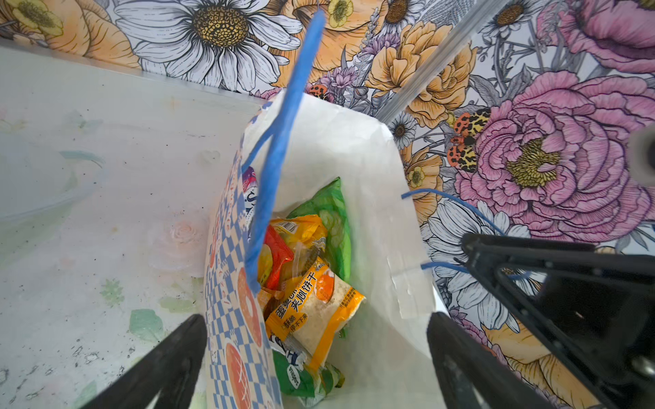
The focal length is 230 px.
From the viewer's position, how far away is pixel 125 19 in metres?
0.42

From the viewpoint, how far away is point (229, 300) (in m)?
0.17

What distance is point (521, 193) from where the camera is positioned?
529mm

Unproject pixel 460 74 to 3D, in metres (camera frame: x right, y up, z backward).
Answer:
(0.393, 0.319, -0.637)

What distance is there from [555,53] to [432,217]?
433 millimetres

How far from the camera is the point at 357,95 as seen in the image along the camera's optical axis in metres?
0.73

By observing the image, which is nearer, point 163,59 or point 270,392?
point 270,392

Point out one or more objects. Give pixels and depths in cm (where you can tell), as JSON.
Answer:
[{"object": "green packet", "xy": [330, 213], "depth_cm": 36.7}, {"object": "red packet", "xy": [284, 259], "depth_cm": 30.7}, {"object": "thin blue cord handles", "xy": [284, 141]}]

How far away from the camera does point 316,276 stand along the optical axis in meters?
0.28

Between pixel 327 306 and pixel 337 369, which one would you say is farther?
pixel 337 369

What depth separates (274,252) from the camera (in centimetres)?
32.0

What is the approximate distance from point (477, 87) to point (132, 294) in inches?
32.70

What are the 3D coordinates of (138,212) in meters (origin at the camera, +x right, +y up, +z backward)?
(-0.284, -0.023, -0.361)

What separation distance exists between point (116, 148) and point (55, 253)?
17.1 cm

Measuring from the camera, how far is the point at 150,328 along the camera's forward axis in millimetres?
307

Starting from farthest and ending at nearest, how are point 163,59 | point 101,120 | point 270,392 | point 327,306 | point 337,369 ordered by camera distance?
1. point 163,59
2. point 101,120
3. point 337,369
4. point 327,306
5. point 270,392

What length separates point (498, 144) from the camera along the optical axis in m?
0.56

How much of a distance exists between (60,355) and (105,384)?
0.06 metres
